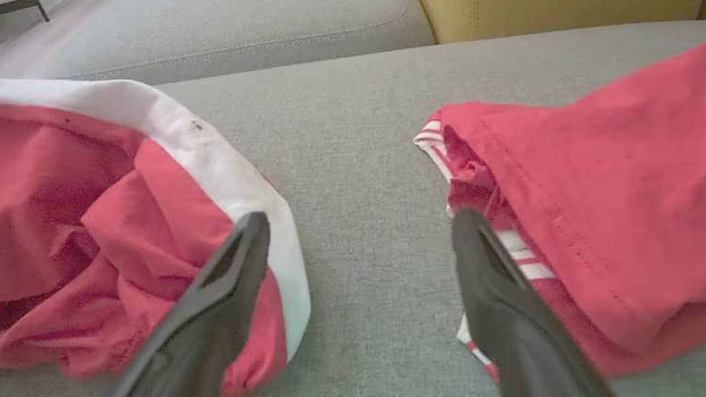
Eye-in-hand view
Operator: From where the camera sits, does pixel (x=595, y=199) lie nearer than pixel (x=532, y=63)? True or false?
Robot: true
Operator: Camera distance of the garment at (x=37, y=224)? Tell me briefly.
Robot: From where the picture was taken, the garment at (x=37, y=224) is about 19.3 cm away.
Operator: If you stretched a string from pixel (x=21, y=23) straight to pixel (x=595, y=199), how long would it be? Tell me briefly.
Robot: From pixel (x=21, y=23) to pixel (x=595, y=199) it is 269.3 cm.
